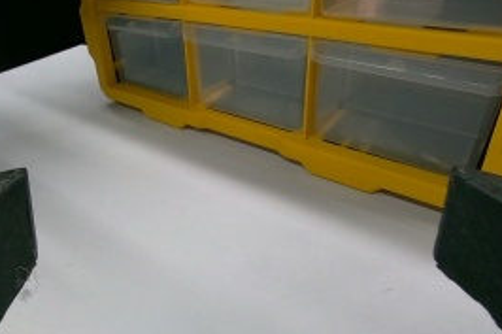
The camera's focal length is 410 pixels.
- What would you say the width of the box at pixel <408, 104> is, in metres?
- The box at pixel <408, 104>: about 0.109 metres.
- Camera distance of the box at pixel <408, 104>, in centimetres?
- Its depth is about 27.0 centimetres.
